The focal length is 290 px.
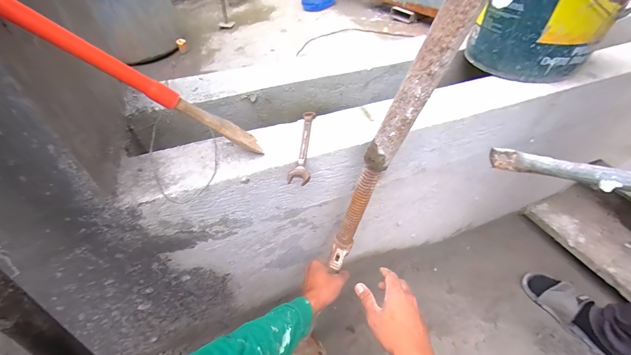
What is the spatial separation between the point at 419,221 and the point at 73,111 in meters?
0.760

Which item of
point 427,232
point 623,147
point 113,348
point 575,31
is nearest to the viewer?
point 575,31

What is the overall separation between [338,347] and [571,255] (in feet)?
2.666

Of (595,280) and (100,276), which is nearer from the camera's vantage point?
(100,276)

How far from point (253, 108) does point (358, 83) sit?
276 mm

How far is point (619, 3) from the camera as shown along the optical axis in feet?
1.761

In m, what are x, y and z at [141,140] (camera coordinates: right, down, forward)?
(-0.374, -0.080, 0.623)

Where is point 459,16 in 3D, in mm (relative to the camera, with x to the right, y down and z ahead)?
(156, -176, 314)

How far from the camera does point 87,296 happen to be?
49.2 cm

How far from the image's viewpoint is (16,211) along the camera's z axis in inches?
13.63

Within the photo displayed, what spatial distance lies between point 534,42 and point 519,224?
694 millimetres

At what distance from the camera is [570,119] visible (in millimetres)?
713

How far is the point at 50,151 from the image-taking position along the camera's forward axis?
0.311m

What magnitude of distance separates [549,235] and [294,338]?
989 mm

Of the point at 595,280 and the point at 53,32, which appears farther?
the point at 595,280

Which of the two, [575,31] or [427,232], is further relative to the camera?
[427,232]

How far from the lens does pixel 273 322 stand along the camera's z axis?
18.34 inches

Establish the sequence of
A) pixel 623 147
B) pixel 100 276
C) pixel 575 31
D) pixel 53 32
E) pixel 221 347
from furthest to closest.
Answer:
pixel 623 147 > pixel 575 31 > pixel 100 276 > pixel 221 347 > pixel 53 32

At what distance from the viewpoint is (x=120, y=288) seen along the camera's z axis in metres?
0.514

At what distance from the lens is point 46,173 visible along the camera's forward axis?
32.8cm

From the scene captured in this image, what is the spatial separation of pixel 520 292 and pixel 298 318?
782 mm

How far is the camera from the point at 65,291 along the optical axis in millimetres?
462

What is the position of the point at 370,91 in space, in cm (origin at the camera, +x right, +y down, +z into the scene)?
(14.9, -23.1, 77.9)
